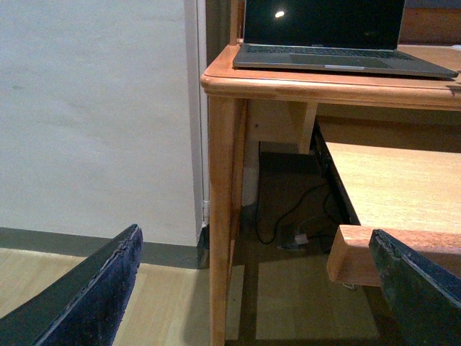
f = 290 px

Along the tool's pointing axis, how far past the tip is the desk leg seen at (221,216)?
12.5 in

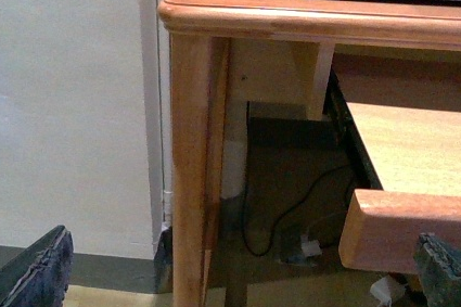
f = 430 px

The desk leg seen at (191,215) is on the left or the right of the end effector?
Left

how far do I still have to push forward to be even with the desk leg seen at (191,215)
12.5 in

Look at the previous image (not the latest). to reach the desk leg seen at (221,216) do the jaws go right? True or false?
False

